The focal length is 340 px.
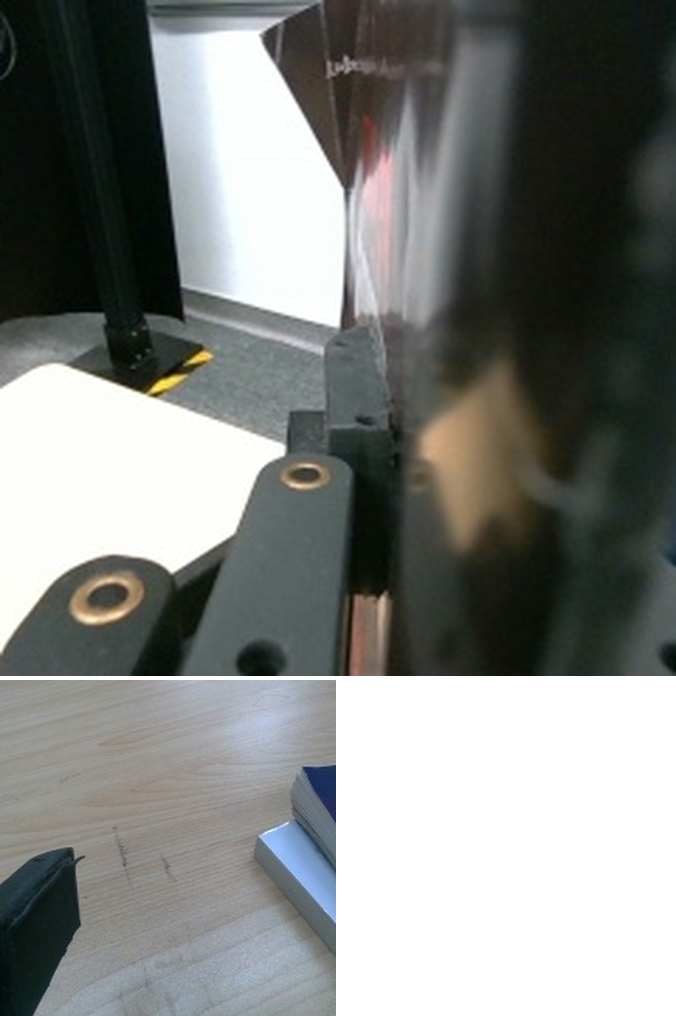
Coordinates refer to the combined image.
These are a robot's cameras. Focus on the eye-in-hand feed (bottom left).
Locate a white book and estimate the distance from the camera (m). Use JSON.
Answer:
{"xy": [313, 885], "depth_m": 0.148}

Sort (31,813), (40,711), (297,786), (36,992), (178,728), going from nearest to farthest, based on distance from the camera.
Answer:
(36,992), (297,786), (31,813), (178,728), (40,711)

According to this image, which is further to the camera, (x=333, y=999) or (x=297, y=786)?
(x=297, y=786)

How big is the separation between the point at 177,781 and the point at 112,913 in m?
0.097

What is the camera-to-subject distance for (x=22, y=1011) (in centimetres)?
7.1

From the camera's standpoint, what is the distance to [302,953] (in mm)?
148

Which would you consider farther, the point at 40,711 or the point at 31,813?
the point at 40,711

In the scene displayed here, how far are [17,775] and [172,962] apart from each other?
0.167m

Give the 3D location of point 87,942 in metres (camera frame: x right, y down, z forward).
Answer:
(-0.038, 0.044, 0.158)

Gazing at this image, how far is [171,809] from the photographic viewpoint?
8.01 inches

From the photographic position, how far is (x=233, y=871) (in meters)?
0.176

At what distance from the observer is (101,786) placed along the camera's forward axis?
21.9 centimetres

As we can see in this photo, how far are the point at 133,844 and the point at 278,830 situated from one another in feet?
0.255

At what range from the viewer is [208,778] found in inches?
8.55

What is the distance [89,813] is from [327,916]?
142mm

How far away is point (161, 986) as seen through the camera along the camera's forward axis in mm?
145

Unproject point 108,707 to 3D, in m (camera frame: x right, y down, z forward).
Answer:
(-0.048, -0.115, 0.273)

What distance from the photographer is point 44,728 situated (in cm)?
26.1
